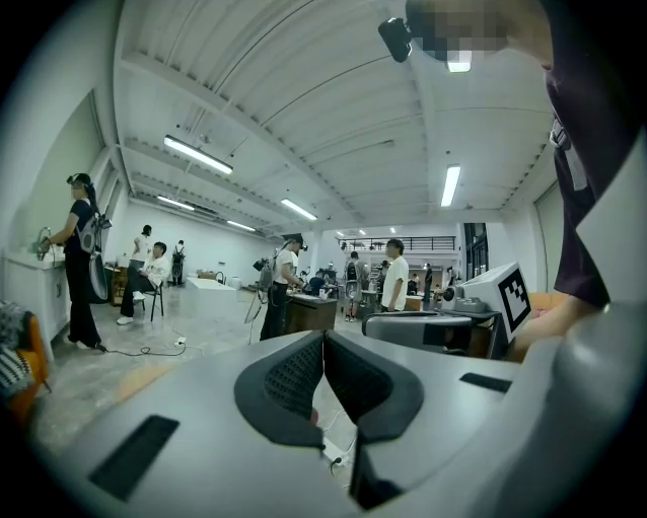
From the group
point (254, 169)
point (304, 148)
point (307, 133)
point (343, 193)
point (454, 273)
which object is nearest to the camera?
point (307, 133)

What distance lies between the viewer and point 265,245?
6.649 m

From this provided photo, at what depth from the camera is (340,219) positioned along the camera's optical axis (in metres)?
4.870

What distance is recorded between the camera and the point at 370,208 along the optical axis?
3956 millimetres

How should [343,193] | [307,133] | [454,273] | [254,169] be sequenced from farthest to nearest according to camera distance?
[454,273]
[343,193]
[254,169]
[307,133]

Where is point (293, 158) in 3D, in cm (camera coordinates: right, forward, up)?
(-48.5, 220.5, 163.4)

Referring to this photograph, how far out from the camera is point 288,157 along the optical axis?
2118mm

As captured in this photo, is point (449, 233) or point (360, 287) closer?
point (360, 287)

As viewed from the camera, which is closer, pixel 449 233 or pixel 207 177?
pixel 207 177

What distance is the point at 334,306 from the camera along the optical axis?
2064mm

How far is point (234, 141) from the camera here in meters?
1.900

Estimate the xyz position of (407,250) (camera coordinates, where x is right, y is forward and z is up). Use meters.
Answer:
(3.658, 6.234, 0.347)

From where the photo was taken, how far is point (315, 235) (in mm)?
5108

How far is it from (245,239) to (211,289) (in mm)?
4023

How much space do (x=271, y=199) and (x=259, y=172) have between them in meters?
1.246

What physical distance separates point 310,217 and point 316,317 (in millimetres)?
3087

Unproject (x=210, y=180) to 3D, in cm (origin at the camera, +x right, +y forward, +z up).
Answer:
(-256.9, 279.2, 177.1)

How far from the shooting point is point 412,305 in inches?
122.41

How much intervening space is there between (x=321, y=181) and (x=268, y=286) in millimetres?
2294

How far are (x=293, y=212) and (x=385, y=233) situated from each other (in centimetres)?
358.4

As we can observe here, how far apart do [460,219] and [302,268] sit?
4.900 metres

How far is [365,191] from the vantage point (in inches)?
125.90
